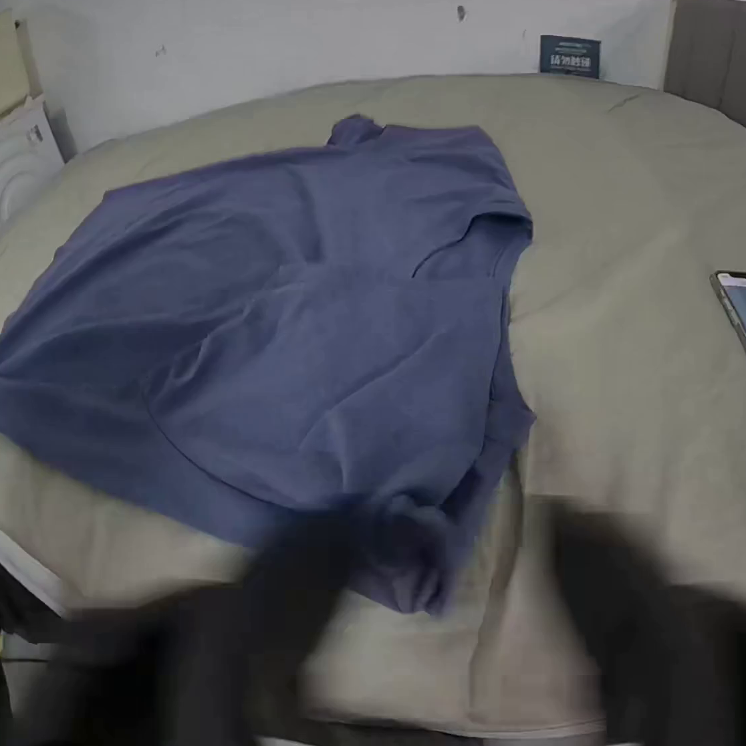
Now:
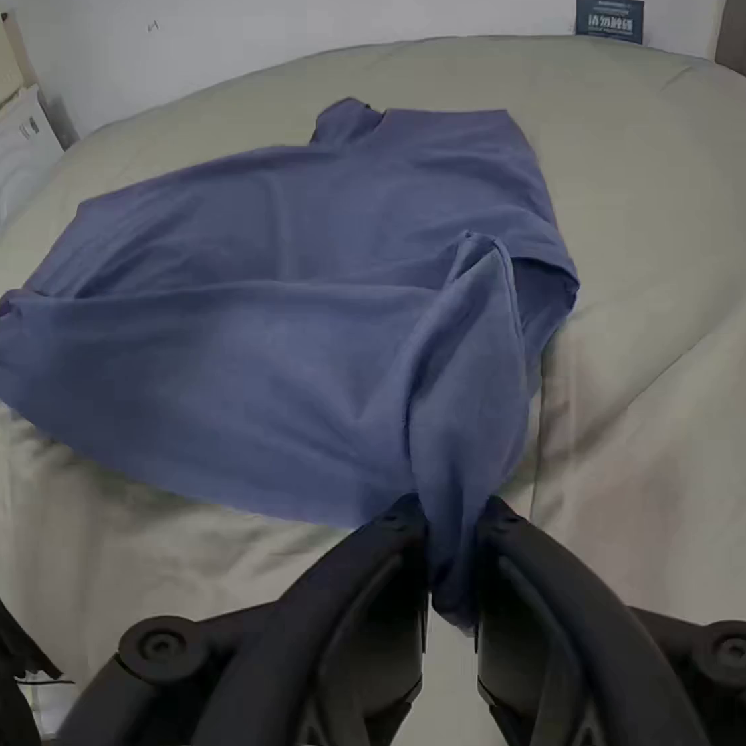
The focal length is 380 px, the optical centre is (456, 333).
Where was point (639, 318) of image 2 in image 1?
[578, 248]
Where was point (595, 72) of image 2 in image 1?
[553, 101]
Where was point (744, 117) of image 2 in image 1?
[678, 129]
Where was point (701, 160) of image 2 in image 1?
[633, 159]
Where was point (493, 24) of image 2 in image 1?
[468, 63]
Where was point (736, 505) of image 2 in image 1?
[665, 356]
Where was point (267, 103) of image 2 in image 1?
[276, 123]
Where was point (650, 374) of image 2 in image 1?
[587, 278]
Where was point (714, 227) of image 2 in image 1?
[639, 199]
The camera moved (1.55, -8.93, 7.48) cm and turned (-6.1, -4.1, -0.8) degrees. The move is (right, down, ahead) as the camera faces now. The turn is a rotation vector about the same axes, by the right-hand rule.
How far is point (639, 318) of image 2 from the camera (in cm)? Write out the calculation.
Match in image 1: (578, 248)
Lens distortion: too large to triangulate
Depth: about 20.3 cm
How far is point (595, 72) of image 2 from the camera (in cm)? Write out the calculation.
Match in image 1: (553, 101)
Lens distortion: too large to triangulate
Depth: about 46.6 cm
